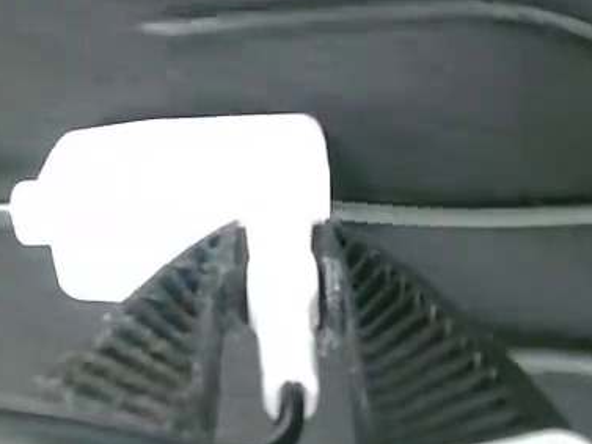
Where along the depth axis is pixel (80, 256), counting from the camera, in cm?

approx. 13.8 cm

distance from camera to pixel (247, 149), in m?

approx. 0.129 m

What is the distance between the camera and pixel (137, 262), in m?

approx. 0.138 m

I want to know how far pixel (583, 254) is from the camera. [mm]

approx. 137 mm

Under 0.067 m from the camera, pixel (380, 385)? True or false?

false

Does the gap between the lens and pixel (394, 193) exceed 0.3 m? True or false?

false

